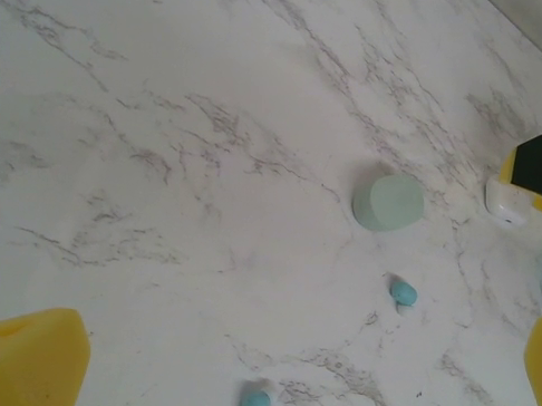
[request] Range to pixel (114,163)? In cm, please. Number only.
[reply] 25.1
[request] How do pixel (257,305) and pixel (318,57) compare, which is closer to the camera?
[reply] pixel (257,305)
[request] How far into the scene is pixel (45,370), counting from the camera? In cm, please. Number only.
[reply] 8.6
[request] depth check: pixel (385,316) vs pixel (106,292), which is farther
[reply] pixel (385,316)
